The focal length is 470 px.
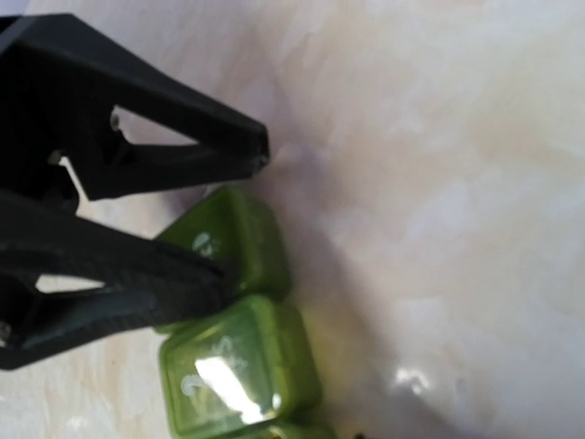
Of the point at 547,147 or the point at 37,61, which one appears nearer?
the point at 547,147

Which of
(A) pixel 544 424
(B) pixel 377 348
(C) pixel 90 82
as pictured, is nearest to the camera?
(A) pixel 544 424

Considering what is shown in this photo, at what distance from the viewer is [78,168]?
0.15 metres

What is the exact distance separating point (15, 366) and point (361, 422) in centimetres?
9.8

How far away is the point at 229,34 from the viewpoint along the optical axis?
171 millimetres

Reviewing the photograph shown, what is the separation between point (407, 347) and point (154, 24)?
0.663ft

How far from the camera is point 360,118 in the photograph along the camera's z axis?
0.12 meters

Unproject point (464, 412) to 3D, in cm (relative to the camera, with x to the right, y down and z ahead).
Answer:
(3.6, 3.9, 8.7)

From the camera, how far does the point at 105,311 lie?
0.359 ft

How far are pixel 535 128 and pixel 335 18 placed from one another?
0.07 metres

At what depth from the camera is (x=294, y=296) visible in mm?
125

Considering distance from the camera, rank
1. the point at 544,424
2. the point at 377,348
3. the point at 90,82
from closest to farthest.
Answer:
the point at 544,424, the point at 377,348, the point at 90,82

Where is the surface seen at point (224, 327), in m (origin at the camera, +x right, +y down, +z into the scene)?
(-0.014, 0.025, 0.104)

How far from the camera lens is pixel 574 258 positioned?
0.08 m

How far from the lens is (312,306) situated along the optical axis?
0.393 feet

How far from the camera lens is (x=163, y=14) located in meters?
0.22

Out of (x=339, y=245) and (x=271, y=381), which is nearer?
(x=271, y=381)

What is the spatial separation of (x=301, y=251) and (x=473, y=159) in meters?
0.05

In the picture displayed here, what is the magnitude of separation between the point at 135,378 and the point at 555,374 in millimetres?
153

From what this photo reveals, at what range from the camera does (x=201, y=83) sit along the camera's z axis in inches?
7.01

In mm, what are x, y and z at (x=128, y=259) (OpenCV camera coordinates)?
(-33, 8, 93)
